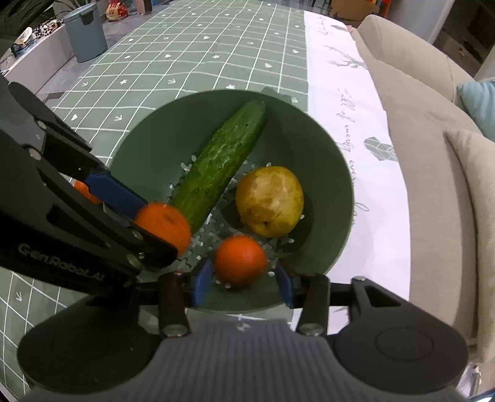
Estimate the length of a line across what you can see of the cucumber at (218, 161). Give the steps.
Actual span ≈ 3.6 cm
Endpoints: (201, 150), (235, 172)
Span in the image = sqrt((235 - 201)^2 + (172 - 150)^2) = 40 px
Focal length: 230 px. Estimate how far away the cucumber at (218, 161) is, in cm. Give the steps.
Distance from the camera = focal length * actual span / span in the image = 230 * 3.6 / 40 = 20.7 cm
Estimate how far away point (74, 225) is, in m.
0.061
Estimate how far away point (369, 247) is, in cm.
23.3
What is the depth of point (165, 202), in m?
0.233
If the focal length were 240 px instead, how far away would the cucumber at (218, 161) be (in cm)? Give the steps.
Distance from the camera = focal length * actual span / span in the image = 240 * 3.6 / 40 = 21.6 cm
